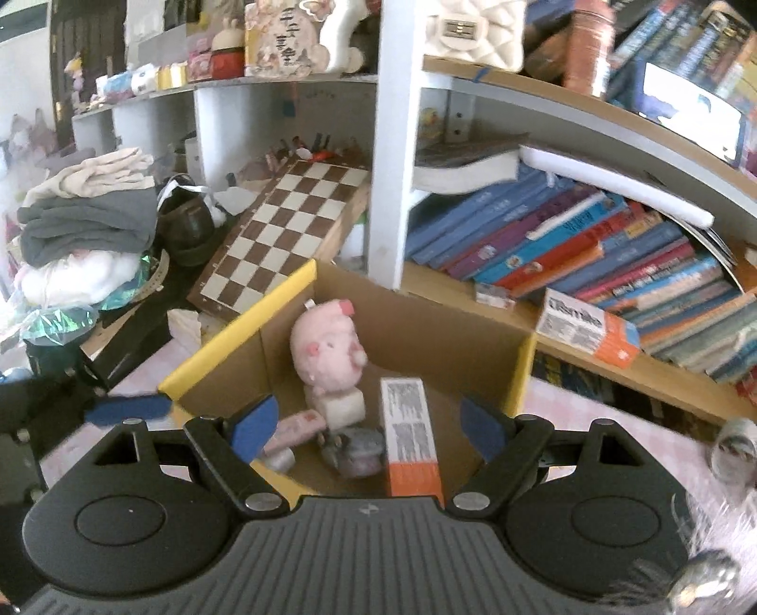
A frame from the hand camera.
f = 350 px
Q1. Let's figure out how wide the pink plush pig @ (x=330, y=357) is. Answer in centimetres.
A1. It measures about 6.3 cm.

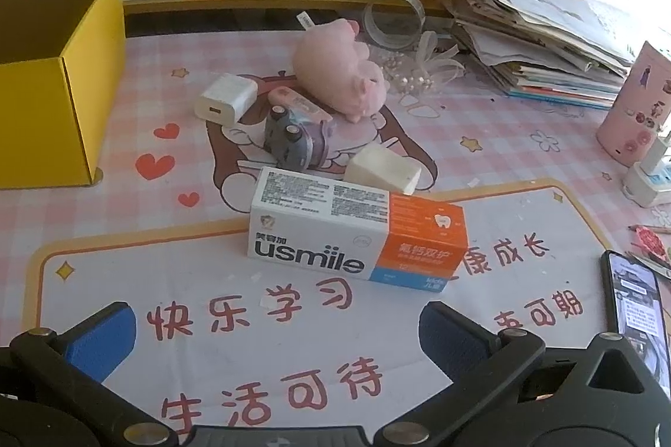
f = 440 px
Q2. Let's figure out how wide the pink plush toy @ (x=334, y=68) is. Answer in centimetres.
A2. It measures about 7.3 cm.

